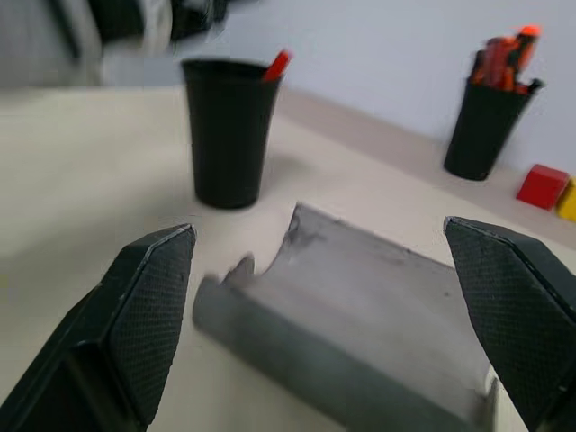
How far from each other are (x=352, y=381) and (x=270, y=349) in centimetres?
4.2

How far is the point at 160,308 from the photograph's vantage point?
0.075m

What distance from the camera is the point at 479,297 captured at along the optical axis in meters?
0.084

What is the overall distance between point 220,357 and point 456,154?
409 millimetres

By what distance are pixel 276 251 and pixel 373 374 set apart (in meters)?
0.132

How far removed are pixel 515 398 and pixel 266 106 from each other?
251 millimetres

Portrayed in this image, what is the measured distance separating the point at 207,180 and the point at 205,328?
14.2 centimetres

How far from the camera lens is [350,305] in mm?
226

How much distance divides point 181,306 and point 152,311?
0.019m

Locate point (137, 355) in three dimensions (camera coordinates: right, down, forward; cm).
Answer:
(-2.7, 2.6, 6.4)

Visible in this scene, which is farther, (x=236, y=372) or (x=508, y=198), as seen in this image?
(x=508, y=198)

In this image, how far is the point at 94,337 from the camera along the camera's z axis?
5.5cm

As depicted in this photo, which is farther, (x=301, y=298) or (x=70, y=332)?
(x=301, y=298)

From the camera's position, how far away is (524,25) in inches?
17.87

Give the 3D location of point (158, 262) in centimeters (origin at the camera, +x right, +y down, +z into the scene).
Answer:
(-2.6, 1.0, 7.5)

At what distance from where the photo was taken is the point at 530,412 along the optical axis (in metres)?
0.066

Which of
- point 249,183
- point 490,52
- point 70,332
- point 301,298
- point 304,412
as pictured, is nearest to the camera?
point 70,332

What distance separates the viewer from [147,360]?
0.222 ft

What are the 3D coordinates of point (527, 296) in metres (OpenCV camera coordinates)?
(0.046, 0.015, 0.066)

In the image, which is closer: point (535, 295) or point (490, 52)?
point (535, 295)

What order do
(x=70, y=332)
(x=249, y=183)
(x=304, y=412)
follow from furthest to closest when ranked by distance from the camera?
1. (x=249, y=183)
2. (x=304, y=412)
3. (x=70, y=332)

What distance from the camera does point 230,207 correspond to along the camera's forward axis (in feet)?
1.034

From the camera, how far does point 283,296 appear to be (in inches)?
8.97
